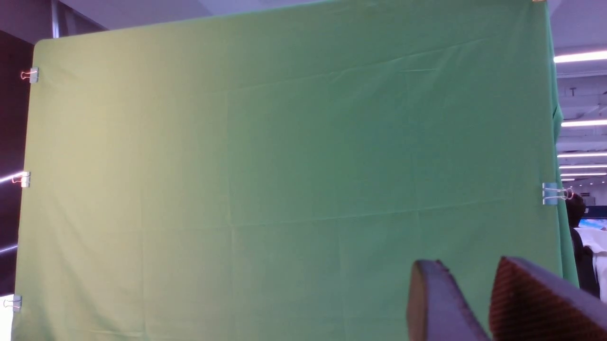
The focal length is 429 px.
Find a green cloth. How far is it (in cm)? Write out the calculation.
Location: (285, 166)
Endpoints: (26, 170), (559, 170)
Size in the image = 559 − 26 = 533 px
Real size ≈ 88.8 cm
Distance from the camera = focal length × real size / size in the image = 429 × 88.8 / 533 = 71.5 cm
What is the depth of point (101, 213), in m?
0.76
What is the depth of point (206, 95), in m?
0.71
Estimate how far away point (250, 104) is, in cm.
69.1
